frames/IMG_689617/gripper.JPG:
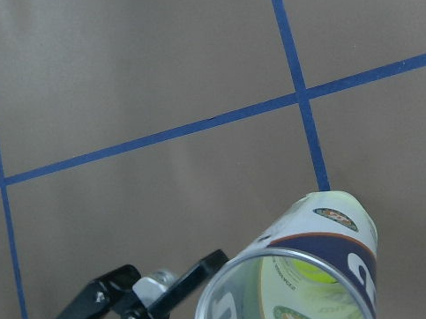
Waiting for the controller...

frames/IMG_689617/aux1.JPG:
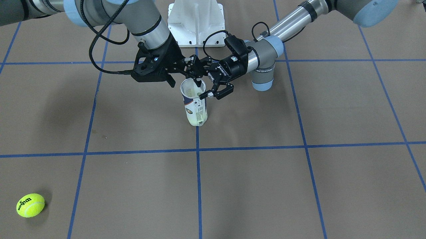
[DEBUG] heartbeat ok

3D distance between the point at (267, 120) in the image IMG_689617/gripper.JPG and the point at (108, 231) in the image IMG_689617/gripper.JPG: 0.222 metres
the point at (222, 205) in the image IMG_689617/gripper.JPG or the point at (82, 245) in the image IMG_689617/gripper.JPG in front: the point at (222, 205) in the image IMG_689617/gripper.JPG
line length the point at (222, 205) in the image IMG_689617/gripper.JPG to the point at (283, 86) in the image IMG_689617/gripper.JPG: 0.131 metres
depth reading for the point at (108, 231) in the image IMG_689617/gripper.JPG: 0.466 metres
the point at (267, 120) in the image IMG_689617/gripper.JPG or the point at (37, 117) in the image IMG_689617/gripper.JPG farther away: the point at (37, 117) in the image IMG_689617/gripper.JPG
